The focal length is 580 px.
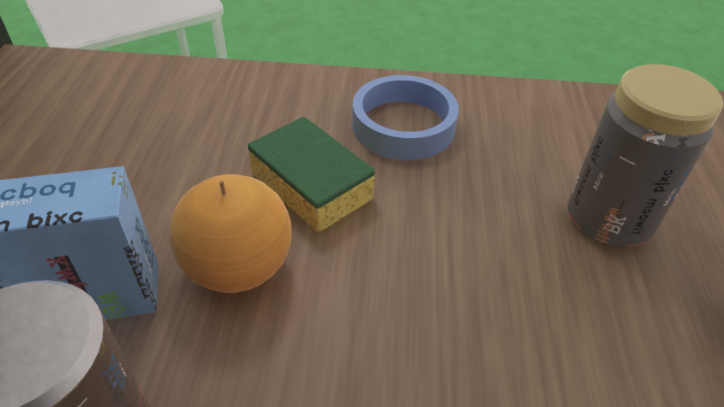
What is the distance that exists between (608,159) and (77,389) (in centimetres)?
33.2

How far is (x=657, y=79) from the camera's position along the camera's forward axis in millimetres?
367

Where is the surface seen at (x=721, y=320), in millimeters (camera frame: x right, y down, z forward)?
(239, 78, 383)

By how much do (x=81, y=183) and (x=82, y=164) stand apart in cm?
16.5

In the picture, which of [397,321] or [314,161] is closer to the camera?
[397,321]

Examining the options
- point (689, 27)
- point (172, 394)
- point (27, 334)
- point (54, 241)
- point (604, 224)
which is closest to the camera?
point (27, 334)

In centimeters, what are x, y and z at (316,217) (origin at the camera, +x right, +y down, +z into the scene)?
(-3.3, 1.0, 41.6)

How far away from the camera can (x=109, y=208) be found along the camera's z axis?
314 millimetres

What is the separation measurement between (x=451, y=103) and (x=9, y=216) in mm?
346

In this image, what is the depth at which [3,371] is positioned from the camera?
214mm

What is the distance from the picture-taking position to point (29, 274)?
327mm

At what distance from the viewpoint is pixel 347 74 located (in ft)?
1.90

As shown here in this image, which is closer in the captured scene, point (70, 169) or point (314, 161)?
point (314, 161)

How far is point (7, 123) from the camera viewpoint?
1.669 feet

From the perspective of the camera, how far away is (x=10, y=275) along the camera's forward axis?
1.066 ft

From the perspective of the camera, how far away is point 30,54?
588 millimetres

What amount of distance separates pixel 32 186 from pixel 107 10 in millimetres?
1352

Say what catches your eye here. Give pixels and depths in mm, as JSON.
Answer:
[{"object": "sponge", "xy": [312, 173], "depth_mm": 427}, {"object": "jar", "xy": [642, 153], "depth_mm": 361}]
